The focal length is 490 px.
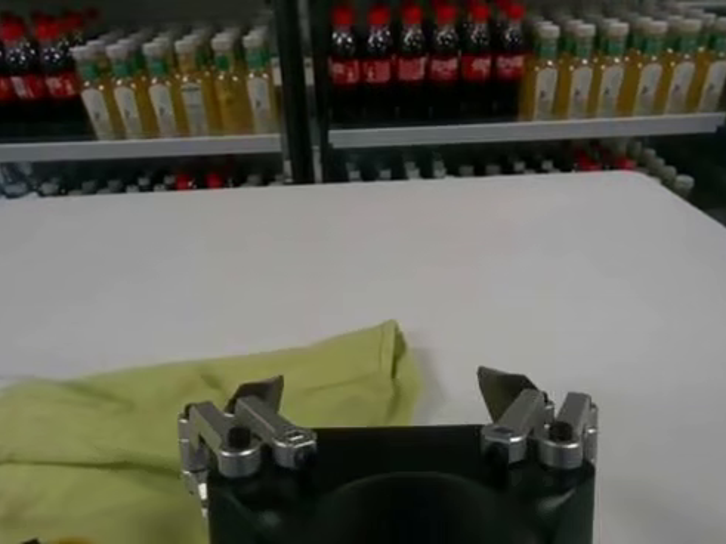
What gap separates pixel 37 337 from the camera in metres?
0.397

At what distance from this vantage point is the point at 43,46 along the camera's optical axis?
1035mm

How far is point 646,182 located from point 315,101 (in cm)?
65.9

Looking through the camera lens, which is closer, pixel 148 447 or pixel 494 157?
pixel 148 447

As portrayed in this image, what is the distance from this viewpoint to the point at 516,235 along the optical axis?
0.507m

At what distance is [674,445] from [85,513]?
333 millimetres

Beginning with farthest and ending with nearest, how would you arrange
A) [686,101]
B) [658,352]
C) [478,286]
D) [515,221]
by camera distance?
[686,101] → [515,221] → [478,286] → [658,352]

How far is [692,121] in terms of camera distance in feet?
3.475

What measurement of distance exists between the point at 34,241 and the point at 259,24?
2.933 feet

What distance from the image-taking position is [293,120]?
3.269 feet

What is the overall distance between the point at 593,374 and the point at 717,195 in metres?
1.101

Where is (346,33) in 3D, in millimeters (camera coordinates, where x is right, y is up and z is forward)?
(-33, 493, 1016)

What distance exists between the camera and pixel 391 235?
1.698ft

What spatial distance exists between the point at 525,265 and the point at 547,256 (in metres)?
0.029

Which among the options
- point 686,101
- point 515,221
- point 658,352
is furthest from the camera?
point 686,101

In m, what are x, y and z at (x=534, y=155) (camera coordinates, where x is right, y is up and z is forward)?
(0.461, 0.311, 1.308)

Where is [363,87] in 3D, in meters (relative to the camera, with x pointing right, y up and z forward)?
(0.001, 0.400, 1.071)

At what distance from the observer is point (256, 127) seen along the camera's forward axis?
1.098 m

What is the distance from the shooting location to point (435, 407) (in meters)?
0.317

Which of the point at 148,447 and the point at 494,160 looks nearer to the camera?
the point at 148,447

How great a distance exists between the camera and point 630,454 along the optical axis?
280mm

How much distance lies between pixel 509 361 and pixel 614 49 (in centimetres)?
95.4

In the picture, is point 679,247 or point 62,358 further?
point 679,247
